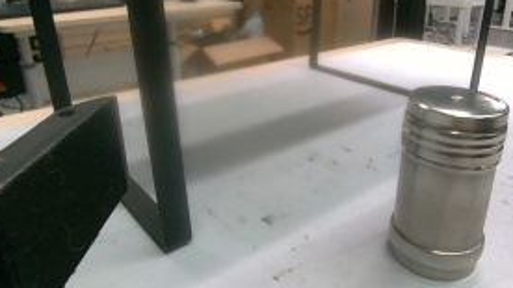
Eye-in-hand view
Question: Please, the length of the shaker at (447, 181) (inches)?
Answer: 3.4 in

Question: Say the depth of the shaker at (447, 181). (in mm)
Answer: 163 mm

